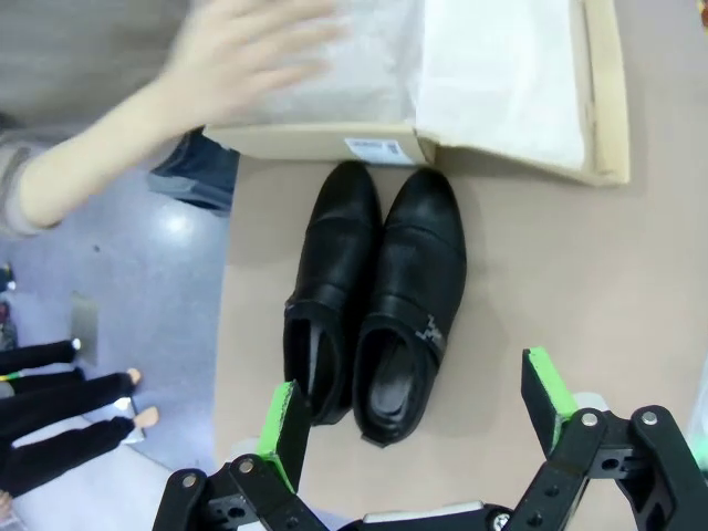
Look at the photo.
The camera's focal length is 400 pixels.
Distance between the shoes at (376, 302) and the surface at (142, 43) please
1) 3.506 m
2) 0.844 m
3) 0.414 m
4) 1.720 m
3) 0.414 m
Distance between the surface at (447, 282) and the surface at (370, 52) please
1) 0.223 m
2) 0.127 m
1) 0.223 m
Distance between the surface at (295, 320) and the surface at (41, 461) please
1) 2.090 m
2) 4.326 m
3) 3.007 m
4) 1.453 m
4) 1.453 m
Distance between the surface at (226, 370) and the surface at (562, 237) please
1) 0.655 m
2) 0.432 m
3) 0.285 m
2) 0.432 m
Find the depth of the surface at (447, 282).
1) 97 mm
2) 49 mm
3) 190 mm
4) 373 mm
4) 373 mm
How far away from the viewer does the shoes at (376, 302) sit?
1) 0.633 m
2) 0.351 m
2) 0.351 m
